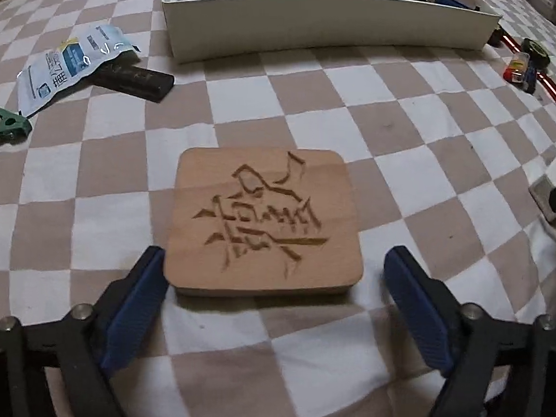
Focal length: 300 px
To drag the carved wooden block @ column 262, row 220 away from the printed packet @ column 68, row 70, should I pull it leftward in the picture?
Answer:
no
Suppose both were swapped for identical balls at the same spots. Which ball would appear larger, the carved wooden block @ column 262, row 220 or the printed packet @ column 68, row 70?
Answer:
the carved wooden block
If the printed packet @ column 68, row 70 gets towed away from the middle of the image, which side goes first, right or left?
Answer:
left
